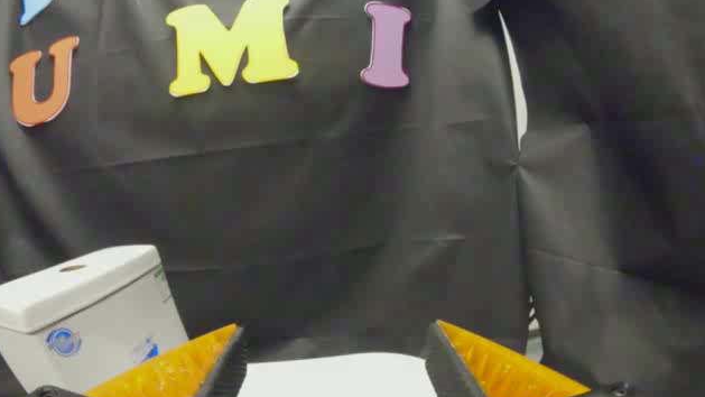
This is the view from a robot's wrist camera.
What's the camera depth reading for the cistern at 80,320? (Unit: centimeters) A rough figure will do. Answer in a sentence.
Along the camera's viewing axis, the cistern at 80,320 is 34 centimeters out.

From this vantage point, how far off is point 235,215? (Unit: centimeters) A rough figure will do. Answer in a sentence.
Point 235,215 lies at roughly 105 centimeters from the camera.

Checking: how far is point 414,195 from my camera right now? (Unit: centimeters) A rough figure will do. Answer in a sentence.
Point 414,195 has a depth from the camera of 111 centimeters.

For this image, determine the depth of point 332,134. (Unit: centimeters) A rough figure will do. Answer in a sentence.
As far as I can tell, point 332,134 is 104 centimeters from the camera.

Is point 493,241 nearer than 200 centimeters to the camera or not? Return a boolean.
True

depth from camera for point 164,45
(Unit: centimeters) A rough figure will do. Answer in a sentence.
Point 164,45 has a depth from the camera of 89 centimeters.

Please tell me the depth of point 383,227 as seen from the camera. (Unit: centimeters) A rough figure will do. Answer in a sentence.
The depth of point 383,227 is 112 centimeters.

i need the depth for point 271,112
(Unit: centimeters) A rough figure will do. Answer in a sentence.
As far as I can tell, point 271,112 is 99 centimeters from the camera.

